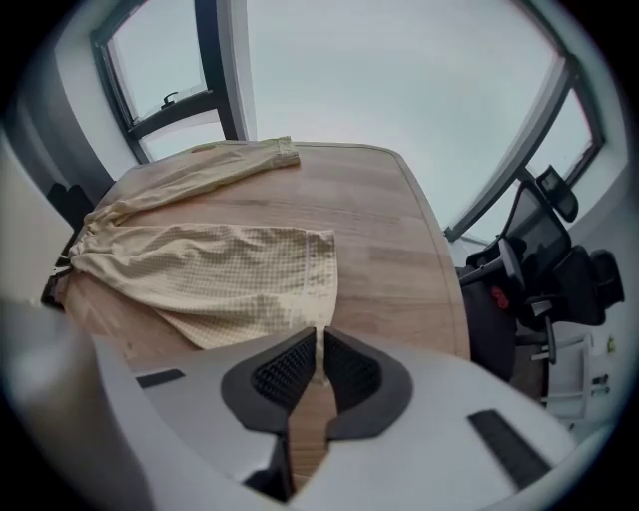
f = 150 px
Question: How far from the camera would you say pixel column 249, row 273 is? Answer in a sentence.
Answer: Relative to the camera, pixel column 249, row 273 sits at a depth of 168mm.

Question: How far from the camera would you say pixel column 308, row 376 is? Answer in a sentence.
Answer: Relative to the camera, pixel column 308, row 376 sits at a depth of 87mm.

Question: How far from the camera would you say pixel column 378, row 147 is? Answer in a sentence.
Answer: Relative to the camera, pixel column 378, row 147 sits at a depth of 426mm.

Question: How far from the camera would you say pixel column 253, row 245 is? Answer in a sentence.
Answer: Relative to the camera, pixel column 253, row 245 sits at a depth of 187mm.

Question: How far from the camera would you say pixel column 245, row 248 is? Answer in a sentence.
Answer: Relative to the camera, pixel column 245, row 248 sits at a depth of 185mm.

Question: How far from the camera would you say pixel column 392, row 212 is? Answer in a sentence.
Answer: Relative to the camera, pixel column 392, row 212 sits at a depth of 258mm.

